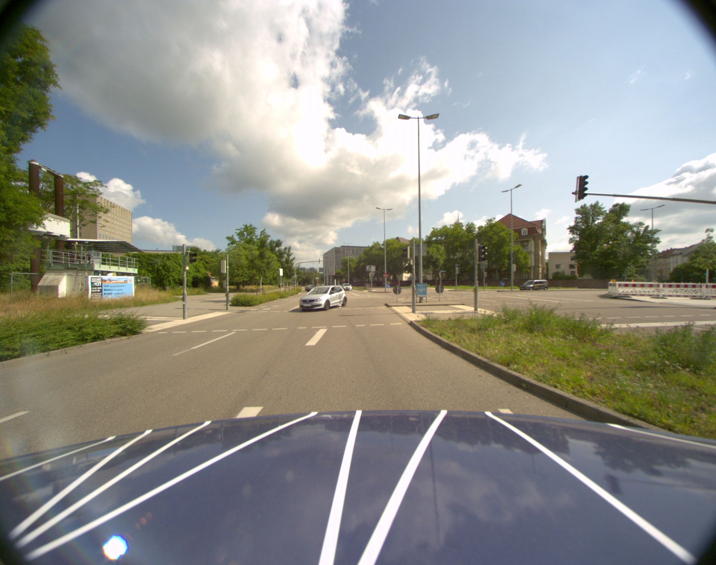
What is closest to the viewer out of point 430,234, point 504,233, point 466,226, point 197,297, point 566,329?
point 566,329

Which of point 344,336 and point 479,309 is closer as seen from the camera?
point 344,336

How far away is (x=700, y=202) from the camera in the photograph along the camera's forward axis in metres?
12.4

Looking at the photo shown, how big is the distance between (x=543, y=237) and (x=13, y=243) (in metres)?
98.2

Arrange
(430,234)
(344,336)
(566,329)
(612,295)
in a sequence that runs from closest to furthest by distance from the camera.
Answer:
(566,329)
(344,336)
(612,295)
(430,234)

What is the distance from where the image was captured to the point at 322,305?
14.0 metres

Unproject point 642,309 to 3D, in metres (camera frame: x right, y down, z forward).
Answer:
(13.41, 1.14, 11.89)

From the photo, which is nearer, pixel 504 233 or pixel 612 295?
pixel 612 295

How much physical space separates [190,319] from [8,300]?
12905 mm

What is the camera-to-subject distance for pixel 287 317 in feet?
42.4

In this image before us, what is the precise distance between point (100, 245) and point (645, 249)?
118833 millimetres

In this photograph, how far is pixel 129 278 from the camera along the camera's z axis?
60.9 ft

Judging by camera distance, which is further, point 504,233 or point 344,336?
point 504,233

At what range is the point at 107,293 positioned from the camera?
1685 centimetres

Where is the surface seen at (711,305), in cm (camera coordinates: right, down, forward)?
(1901, 110, 1356)

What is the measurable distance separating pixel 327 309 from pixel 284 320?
324cm

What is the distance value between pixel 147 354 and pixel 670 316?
18.0m

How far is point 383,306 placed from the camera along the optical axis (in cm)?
1610

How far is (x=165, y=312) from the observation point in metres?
14.7

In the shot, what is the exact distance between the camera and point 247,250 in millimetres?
39940

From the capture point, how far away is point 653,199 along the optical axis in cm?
1222

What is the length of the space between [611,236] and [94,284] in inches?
3739

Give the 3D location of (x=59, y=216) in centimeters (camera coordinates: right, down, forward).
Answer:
(-2581, -589, 2165)
